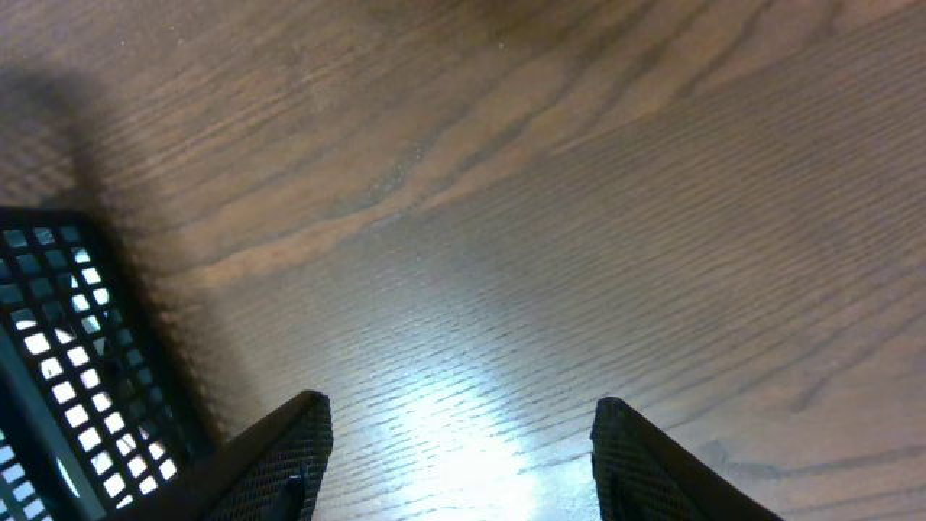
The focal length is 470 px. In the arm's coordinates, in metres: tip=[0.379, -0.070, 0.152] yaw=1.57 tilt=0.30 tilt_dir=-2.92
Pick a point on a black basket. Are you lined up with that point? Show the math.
Black basket: pixel (102, 411)
Spot straight below the gripper: (480, 283)
Offset right in the picture ≈ -0.178 m
Offset up in the picture ≈ -0.057 m
Picture right, in the arm's axes = (cos(yaw), sin(yaw)) = (cos(1.57), sin(1.57)) = (0.001, 1.000)
Picture up, in the arm's axes = (-sin(yaw), cos(yaw)) = (-1.000, 0.001)
Move = offset right · picture right + offset up · picture up = -0.178 · (0.001, 1.000) + (-0.057) · (-1.000, 0.001) = (0.057, -0.178) m
Target = tip + move = (0.379, -0.070) + (0.057, -0.178) = (0.436, -0.248) m
Length of the move = √(0.057² + (-0.178)²) = 0.187 m
Lined up (within 0.02 m)? 0.187 ≥ 0.02, so no
